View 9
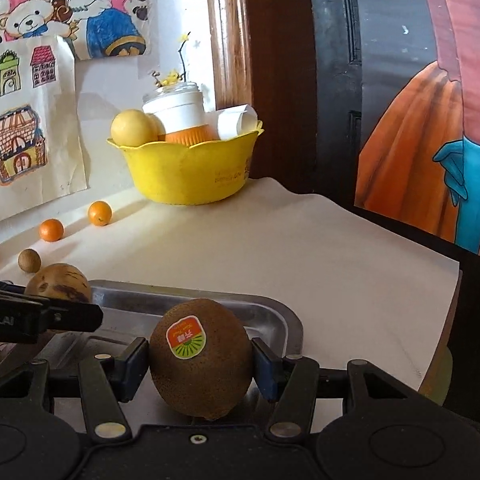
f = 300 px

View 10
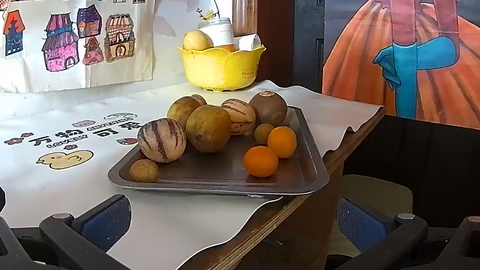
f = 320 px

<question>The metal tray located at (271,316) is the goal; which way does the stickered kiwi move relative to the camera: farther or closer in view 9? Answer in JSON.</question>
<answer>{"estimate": "farther"}</answer>
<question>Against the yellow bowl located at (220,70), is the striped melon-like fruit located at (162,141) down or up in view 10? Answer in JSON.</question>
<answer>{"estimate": "down"}</answer>
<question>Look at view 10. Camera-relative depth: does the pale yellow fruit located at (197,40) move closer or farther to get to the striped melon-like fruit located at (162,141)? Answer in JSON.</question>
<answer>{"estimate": "closer"}</answer>
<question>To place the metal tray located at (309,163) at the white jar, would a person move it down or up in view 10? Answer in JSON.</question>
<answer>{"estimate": "up"}</answer>
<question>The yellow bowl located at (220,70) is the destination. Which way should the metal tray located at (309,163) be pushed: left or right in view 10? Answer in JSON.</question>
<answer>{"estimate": "left"}</answer>
